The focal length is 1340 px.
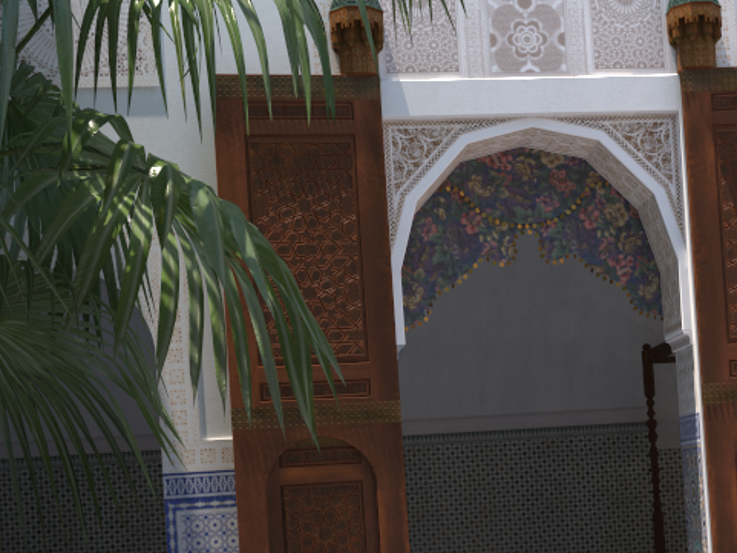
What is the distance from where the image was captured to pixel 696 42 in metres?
4.87

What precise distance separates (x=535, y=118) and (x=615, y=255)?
620 millimetres

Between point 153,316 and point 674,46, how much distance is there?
2.09 m

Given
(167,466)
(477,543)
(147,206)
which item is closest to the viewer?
(147,206)

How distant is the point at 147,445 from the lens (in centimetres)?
740

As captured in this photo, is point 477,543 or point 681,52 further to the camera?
point 477,543

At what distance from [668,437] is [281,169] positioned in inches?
136

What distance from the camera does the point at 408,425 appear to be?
24.5 feet

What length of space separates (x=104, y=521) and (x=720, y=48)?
13.7ft

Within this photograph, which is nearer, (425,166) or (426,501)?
(425,166)

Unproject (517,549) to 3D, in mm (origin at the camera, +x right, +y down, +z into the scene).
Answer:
(825, 1519, 7359)

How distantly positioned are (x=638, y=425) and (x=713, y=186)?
296cm

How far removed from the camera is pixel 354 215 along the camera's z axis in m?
4.73

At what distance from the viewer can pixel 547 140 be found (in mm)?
5026

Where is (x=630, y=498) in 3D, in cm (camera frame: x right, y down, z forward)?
(148, 125, 743)

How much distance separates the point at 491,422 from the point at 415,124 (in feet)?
9.71

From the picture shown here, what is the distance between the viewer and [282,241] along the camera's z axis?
4689 mm

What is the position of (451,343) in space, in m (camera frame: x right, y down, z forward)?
(0.46, 0.38, 7.54)

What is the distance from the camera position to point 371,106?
189 inches

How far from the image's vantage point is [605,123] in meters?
4.91

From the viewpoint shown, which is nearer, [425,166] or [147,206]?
[147,206]

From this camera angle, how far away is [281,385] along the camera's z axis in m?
4.60

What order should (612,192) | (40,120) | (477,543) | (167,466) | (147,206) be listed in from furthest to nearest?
1. (477,543)
2. (612,192)
3. (167,466)
4. (40,120)
5. (147,206)
